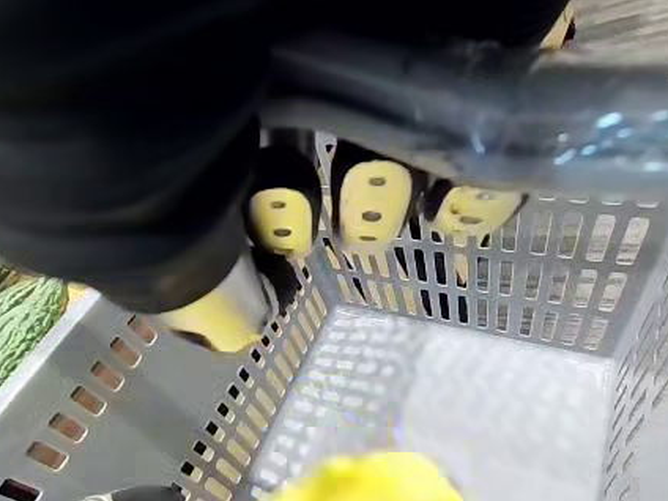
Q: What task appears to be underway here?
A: It looks like a basket is being handled, perhaps to move it or to put something in or take something out, but the exact task isn't clear.
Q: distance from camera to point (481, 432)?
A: Approximately 341 mm
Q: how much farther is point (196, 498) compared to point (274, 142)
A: Approximately 186 mm
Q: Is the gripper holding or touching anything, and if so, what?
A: The black and yellow fingers appear to be touching or gripping the side of a grey slotted plastic basket.
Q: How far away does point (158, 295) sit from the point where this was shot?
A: Approximately 76 mm
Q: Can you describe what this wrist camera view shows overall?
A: The view looks down into a light grey plastic basket with slotted sides. Black and yellow finger-like parts with dark oval holes cover its far side, and a large dark shape fills the upper left. A blurry bright yellow shape is at the bottom, and some green stringy material shows at the left edge.
